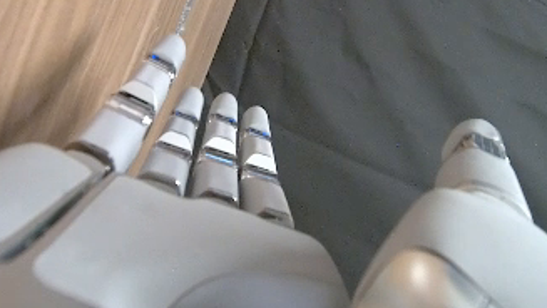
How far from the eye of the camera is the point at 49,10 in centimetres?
14.7

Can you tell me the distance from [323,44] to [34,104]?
1.701 feet

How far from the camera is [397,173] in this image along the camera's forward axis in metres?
0.662

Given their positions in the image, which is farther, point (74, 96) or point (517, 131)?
point (517, 131)

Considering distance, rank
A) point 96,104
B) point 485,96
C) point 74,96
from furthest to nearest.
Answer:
point 485,96, point 96,104, point 74,96

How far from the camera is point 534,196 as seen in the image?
27.50 inches

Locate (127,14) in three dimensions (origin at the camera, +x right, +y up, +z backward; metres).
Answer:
(-0.090, 0.080, -0.218)

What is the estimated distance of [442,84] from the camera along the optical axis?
65.6 cm

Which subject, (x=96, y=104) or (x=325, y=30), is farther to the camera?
(x=325, y=30)

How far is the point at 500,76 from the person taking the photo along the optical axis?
669 mm

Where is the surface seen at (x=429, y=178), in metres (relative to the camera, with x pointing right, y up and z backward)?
(0.272, -0.036, -0.669)

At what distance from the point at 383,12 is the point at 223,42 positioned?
0.926ft

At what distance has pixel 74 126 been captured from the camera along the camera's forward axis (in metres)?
0.217

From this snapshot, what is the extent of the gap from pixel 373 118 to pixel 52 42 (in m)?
0.558

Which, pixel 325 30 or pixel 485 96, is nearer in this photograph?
pixel 325 30

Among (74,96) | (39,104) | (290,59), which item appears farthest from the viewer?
(290,59)

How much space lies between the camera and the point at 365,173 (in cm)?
65.5

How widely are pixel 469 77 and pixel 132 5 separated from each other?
2.035 ft

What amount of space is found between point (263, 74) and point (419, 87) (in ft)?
0.901

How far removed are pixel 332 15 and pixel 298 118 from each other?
17.1cm

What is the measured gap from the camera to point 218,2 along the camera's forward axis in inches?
18.38

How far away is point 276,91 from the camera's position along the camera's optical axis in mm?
621

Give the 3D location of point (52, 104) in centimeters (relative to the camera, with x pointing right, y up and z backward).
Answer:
(-11.1, 2.3, -18.2)
